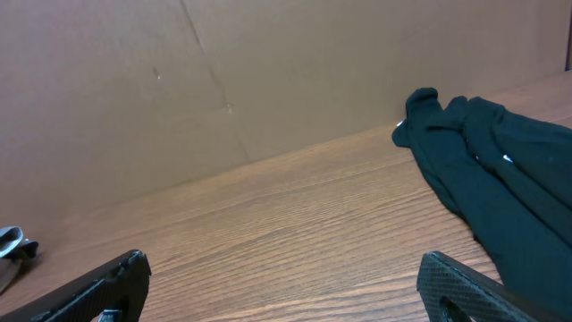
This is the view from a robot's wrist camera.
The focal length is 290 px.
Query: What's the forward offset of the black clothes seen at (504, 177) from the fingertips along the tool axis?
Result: Around 21.4 centimeters forward.
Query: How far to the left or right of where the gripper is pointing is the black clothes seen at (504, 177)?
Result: Something like 24.6 centimeters right.
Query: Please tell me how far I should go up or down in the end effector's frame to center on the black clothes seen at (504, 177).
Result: It's 8.0 centimeters down.
